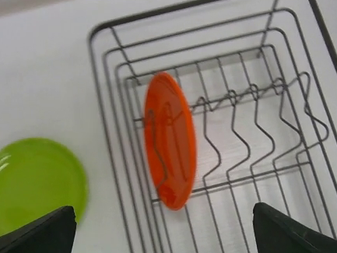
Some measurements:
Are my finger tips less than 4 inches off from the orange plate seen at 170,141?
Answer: no
